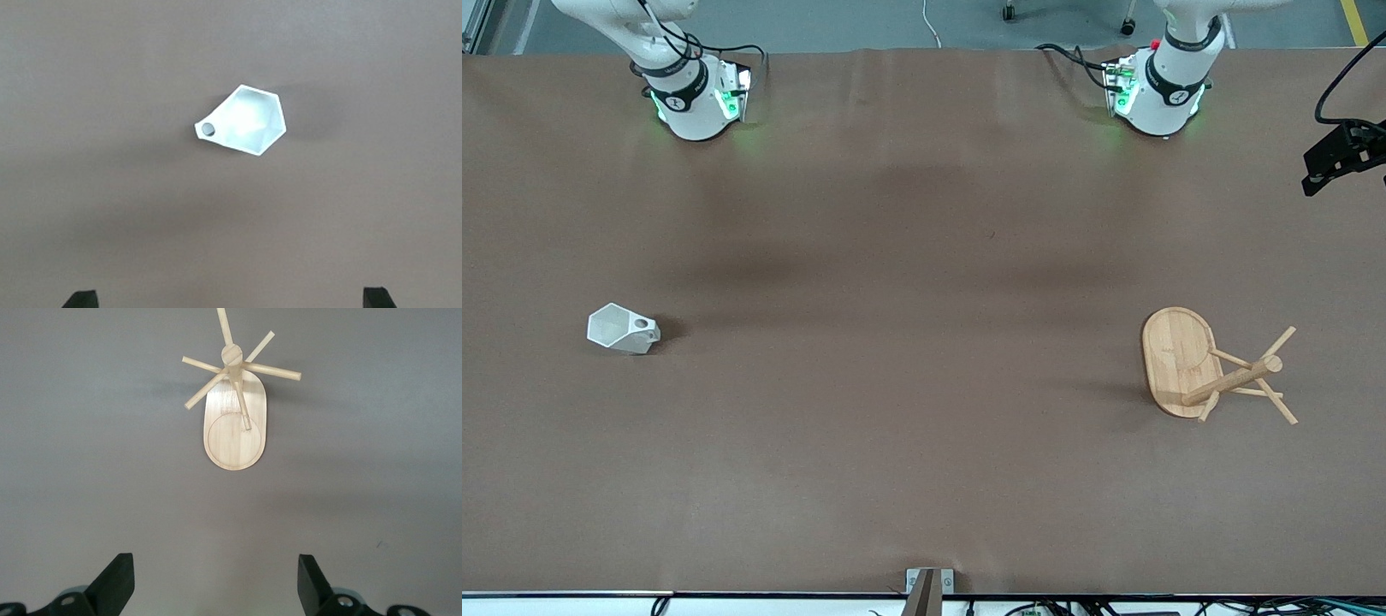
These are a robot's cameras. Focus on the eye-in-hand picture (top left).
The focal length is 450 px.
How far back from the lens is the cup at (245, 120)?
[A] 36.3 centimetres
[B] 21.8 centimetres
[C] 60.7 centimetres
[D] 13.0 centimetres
[C]
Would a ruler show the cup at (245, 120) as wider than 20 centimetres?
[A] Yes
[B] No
[B]
